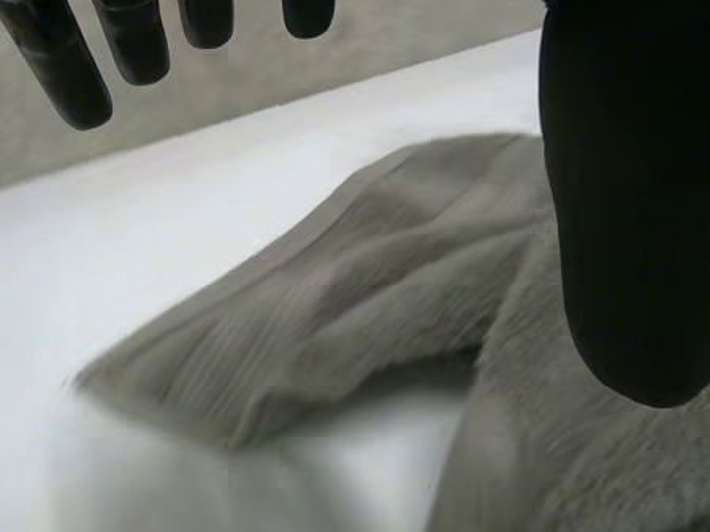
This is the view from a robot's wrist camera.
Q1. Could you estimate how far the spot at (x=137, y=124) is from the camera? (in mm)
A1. 712 millimetres

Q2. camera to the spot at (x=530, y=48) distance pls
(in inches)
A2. 33.2 inches

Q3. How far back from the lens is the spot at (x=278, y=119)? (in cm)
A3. 72.5 centimetres

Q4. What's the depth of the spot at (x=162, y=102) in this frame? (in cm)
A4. 71.7 centimetres

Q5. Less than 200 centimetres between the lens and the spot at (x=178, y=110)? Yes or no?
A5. yes

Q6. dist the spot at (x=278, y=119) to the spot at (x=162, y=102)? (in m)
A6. 0.137 metres

